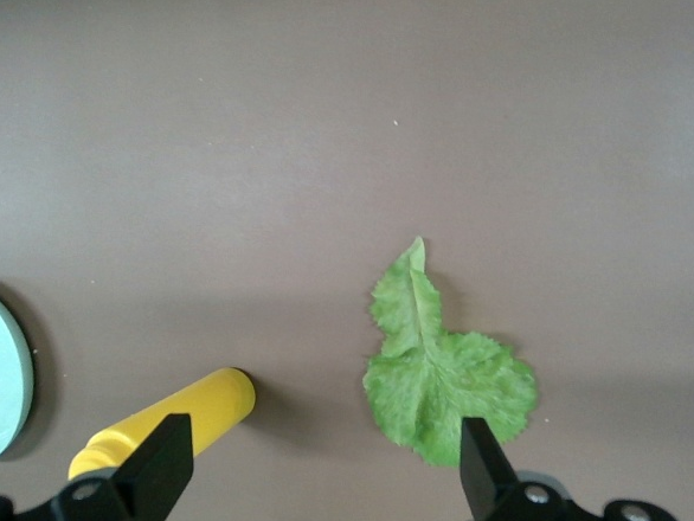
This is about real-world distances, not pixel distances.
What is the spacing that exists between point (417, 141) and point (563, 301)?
0.156 m

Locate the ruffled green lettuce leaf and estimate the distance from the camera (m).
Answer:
(447, 372), 0.341 m

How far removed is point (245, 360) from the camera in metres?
0.399

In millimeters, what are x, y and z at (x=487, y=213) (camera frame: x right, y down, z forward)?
(102, -34, 329)

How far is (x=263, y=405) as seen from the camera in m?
0.398

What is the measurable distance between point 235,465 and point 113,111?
1.105 ft

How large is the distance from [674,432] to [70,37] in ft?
1.931

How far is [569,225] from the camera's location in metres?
0.314

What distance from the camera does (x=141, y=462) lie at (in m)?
0.121

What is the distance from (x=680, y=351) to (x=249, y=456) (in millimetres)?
348

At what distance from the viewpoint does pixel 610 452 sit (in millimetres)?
319

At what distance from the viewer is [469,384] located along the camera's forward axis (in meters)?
0.336

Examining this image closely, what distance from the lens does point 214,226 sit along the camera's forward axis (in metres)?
0.396

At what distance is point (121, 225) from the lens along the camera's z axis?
1.391 feet

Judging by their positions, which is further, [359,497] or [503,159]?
[359,497]

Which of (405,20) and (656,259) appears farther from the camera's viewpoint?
(405,20)

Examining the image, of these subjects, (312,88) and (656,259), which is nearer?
(656,259)

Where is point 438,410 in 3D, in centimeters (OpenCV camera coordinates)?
(6.9, 11.3, 34.2)
